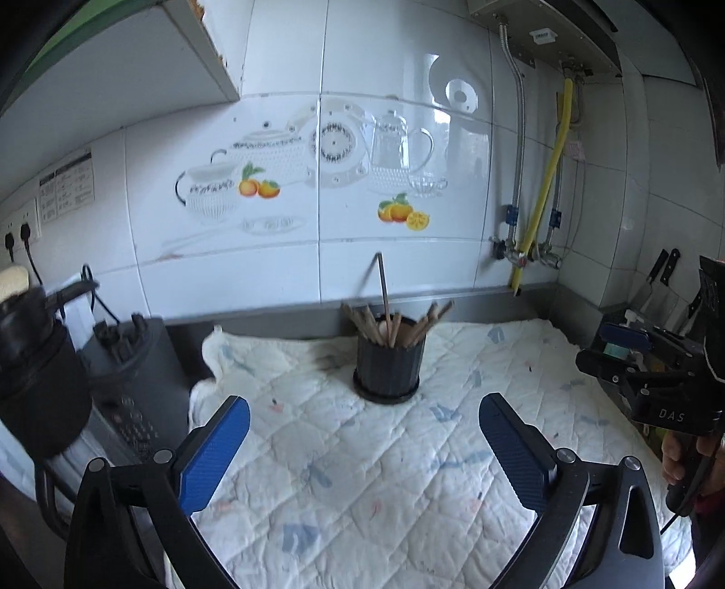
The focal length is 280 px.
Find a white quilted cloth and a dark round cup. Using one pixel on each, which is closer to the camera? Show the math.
White quilted cloth: at (338, 491), depth ≈ 29.2 cm
Dark round cup: at (386, 377), depth ≈ 41.3 cm
Depths: 29.2 < 41.3
Answer: white quilted cloth
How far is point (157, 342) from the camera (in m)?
0.306
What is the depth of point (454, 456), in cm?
33.9
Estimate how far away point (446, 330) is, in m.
0.557
